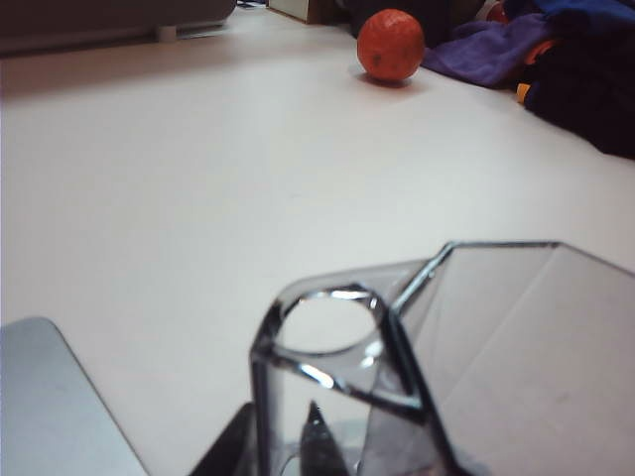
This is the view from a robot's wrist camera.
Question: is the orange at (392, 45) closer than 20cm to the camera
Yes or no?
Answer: no

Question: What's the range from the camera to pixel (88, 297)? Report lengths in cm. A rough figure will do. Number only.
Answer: 22

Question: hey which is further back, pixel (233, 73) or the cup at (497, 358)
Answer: pixel (233, 73)

